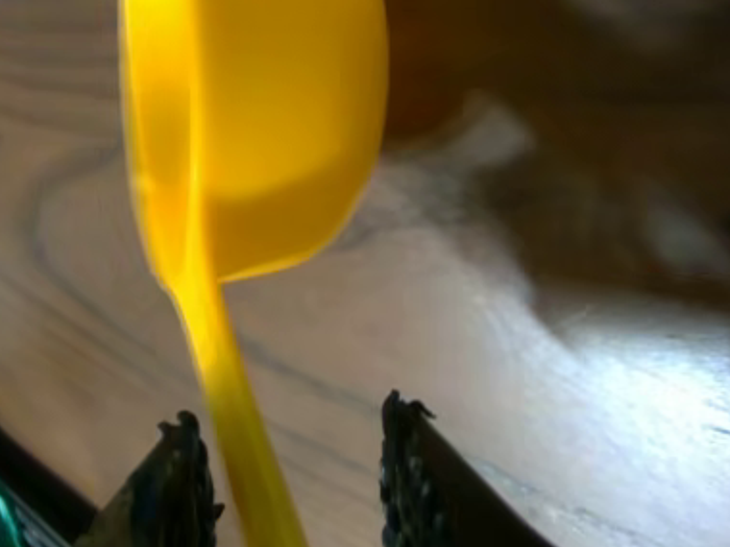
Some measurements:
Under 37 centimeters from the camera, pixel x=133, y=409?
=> Yes
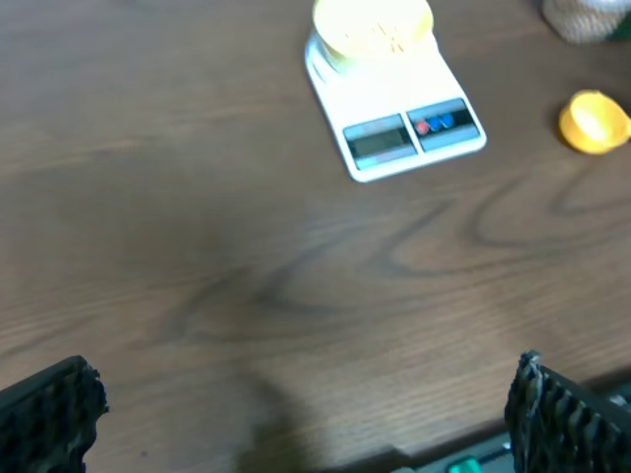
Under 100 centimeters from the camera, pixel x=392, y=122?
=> Yes
